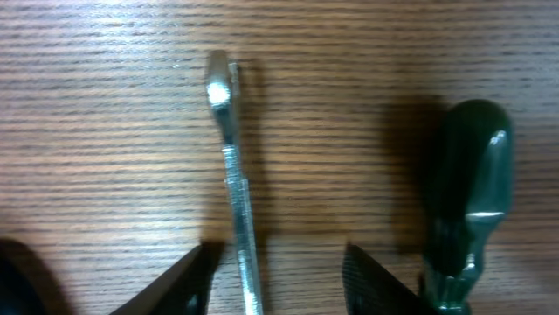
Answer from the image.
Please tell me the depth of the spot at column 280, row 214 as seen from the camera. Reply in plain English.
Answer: The spot at column 280, row 214 appears at a camera distance of 97mm.
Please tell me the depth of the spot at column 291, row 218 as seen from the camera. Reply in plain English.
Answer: The spot at column 291, row 218 appears at a camera distance of 97mm.
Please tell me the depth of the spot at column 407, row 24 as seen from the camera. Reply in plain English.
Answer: The spot at column 407, row 24 appears at a camera distance of 79mm.
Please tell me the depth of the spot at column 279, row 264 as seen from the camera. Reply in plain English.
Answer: The spot at column 279, row 264 appears at a camera distance of 103mm.
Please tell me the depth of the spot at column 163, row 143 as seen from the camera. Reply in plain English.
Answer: The spot at column 163, row 143 appears at a camera distance of 89mm.
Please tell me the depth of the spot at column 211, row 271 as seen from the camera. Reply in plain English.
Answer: The spot at column 211, row 271 appears at a camera distance of 98mm.
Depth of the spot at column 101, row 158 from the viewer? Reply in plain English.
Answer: The camera sees the spot at column 101, row 158 at a depth of 90mm.
